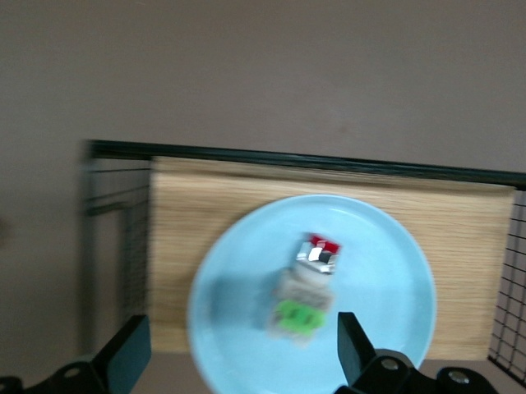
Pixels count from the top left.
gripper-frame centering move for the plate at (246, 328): Left: 0.5 centimeters; down: 5.3 centimeters.
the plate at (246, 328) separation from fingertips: 10.8 centimeters.
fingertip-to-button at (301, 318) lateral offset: Right: 3.9 centimeters.
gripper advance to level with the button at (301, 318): 8.9 centimeters.
